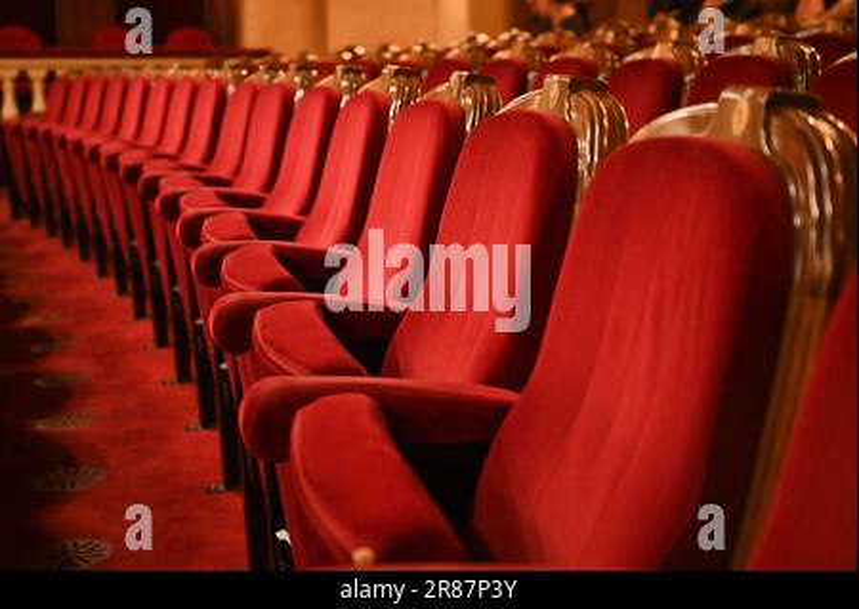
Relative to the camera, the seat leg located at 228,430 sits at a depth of 3.19 m.
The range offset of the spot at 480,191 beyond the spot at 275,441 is 0.34 m.
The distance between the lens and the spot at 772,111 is 1.64 m.
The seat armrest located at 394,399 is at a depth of 2.00 m.
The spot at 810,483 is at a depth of 1.41 m.
